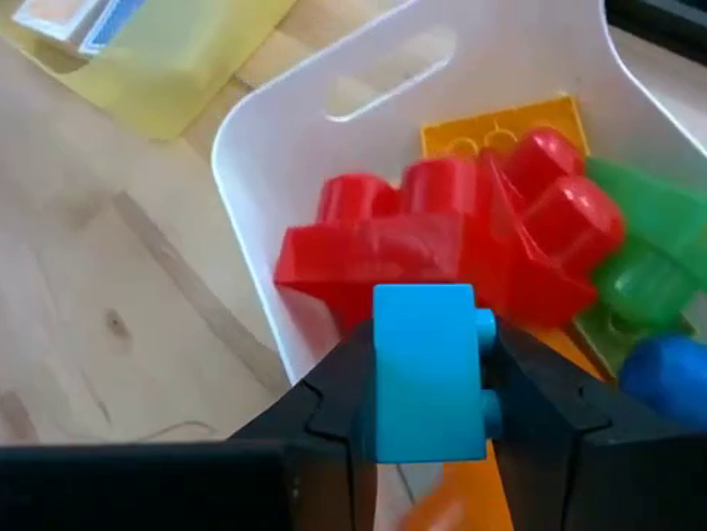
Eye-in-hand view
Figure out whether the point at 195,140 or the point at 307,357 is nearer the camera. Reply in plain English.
The point at 307,357.
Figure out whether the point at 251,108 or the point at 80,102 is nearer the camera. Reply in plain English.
The point at 251,108.
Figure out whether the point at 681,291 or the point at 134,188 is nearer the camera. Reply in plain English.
The point at 681,291.
